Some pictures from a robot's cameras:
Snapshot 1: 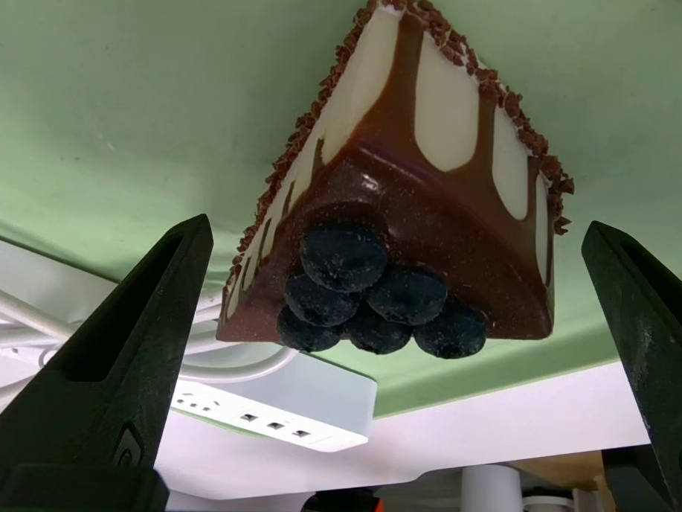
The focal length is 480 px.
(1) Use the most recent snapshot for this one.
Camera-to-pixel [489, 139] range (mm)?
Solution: 94
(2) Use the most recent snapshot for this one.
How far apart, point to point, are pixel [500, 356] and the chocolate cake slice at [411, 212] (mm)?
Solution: 148
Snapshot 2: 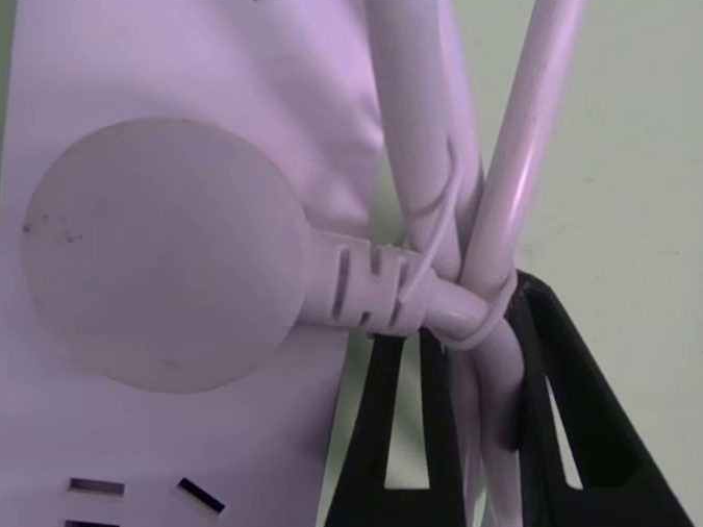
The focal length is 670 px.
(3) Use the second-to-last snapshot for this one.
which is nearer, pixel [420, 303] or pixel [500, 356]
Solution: pixel [420, 303]
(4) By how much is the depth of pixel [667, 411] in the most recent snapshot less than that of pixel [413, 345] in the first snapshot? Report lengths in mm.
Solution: 53
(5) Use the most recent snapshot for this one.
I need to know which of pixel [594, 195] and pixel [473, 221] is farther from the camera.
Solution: pixel [594, 195]
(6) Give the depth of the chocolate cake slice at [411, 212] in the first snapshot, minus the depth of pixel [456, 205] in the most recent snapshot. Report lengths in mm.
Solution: -38
